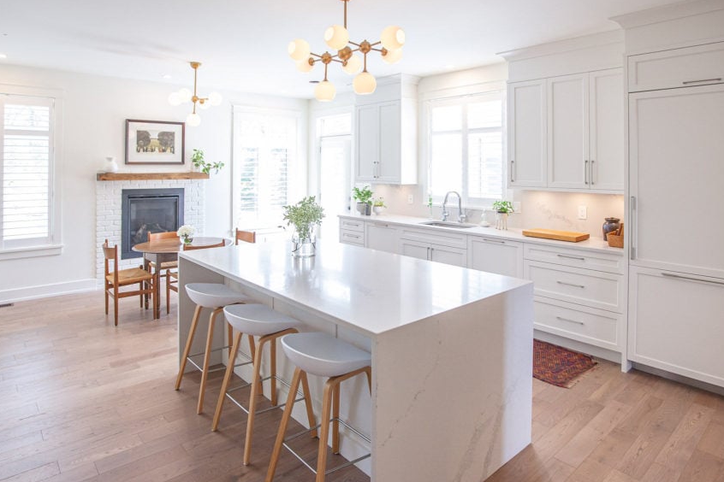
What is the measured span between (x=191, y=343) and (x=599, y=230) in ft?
11.9

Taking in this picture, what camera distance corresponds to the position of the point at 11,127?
213 inches

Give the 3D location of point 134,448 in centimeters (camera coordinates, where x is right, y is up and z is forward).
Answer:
(-124, -113, 259)

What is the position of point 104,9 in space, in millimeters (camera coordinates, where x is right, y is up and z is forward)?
(-1885, 1692, 3608)

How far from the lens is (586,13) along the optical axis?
3.65 meters

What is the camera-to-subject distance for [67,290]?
590 cm

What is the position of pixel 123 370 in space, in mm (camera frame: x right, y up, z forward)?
(-1814, -987, 3636)

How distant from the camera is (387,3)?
348 centimetres

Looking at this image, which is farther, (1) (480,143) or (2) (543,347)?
(1) (480,143)

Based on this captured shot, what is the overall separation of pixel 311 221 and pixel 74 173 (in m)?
4.12

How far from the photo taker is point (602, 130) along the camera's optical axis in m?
4.14

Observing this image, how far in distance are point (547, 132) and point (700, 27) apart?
137 cm

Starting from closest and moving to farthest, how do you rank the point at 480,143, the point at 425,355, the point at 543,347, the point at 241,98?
1. the point at 425,355
2. the point at 543,347
3. the point at 480,143
4. the point at 241,98

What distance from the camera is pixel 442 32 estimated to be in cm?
417

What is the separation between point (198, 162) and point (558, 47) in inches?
182

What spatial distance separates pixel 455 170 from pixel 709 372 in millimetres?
3238

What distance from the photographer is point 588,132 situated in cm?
422

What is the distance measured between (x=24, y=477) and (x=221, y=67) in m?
4.42

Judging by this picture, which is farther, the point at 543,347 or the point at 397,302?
the point at 543,347

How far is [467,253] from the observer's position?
4.89 meters

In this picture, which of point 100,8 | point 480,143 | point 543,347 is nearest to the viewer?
point 100,8

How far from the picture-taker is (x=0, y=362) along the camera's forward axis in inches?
147

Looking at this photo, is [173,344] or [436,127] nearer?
[173,344]
